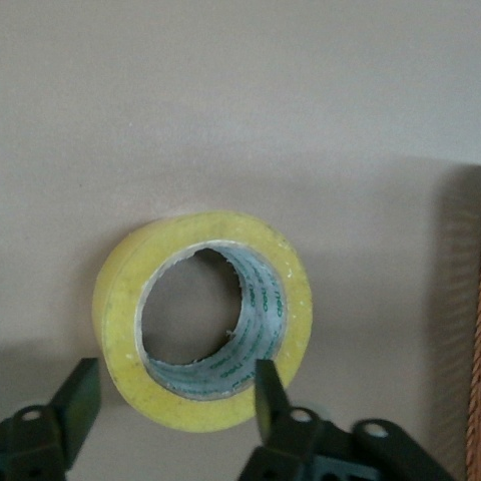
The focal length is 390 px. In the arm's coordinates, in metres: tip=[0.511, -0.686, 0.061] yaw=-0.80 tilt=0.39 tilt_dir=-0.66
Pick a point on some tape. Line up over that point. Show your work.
Tape: pixel (204, 395)
Spot straight below the gripper: (166, 380)
Error right in the picture ≈ 0.020 m
Error up in the picture ≈ -0.011 m
Picture right, in the arm's axes = (cos(yaw), sin(yaw)) = (cos(-0.80), sin(-0.80)) = (0.697, -0.717)
Picture up, in the arm's axes = (-sin(yaw), cos(yaw)) = (0.717, 0.697)
Move = error right × picture right + error up × picture up = 0.020 × (0.697, -0.717) + (-0.011) × (0.717, 0.697) = (0.006, -0.022) m
Goal = tip + move = (0.511, -0.686) + (0.006, -0.022) = (0.517, -0.708) m
Length of the move = √(0.006² + (-0.022)²) = 0.023 m
Lined up to begin with (within 0.02 m)? 0.023 ≥ 0.02, so no
